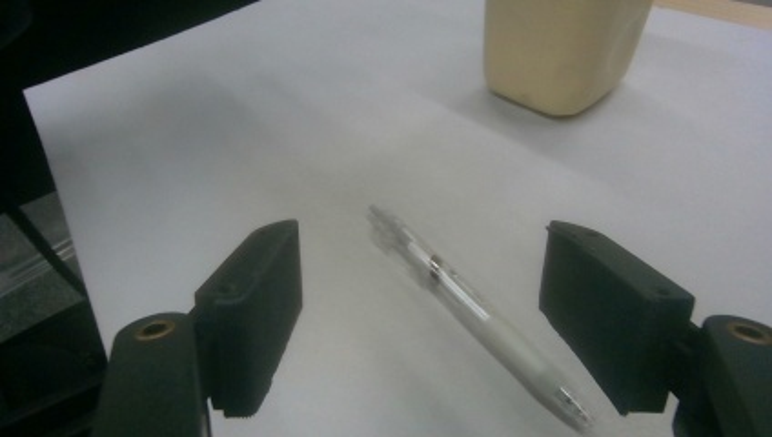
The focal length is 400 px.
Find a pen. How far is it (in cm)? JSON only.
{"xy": [539, 377], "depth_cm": 16.0}
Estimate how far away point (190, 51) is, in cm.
42.9
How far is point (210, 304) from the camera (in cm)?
6.6
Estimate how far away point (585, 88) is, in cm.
25.2
